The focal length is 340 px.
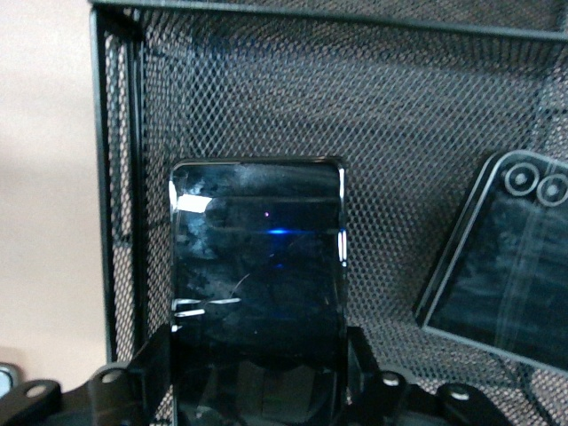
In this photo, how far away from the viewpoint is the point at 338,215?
14.3 cm

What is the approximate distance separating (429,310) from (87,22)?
0.301m

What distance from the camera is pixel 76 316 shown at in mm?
312

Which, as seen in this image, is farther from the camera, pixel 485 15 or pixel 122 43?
pixel 485 15

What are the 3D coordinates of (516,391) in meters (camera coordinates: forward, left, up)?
(0.234, -0.158, -0.122)

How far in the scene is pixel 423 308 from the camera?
143 mm

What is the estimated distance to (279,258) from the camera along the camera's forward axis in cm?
14.4

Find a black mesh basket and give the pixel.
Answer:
[355,107]

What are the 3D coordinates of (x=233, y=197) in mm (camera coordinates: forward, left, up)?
(143, 22, 7)

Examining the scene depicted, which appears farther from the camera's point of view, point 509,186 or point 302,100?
point 302,100

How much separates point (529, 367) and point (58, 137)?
39.2cm

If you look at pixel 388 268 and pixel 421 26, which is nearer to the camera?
pixel 421 26

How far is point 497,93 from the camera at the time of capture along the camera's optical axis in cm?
25.3

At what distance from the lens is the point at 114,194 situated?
14.7cm

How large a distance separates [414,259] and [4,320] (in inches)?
14.68

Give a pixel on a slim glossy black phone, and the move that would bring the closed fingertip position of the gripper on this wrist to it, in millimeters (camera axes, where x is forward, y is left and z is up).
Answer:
[258, 257], offset (-20, 1, 42)

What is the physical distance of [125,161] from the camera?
14.8cm

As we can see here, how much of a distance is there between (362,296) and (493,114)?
0.570 feet

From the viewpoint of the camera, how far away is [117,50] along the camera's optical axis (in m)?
0.131
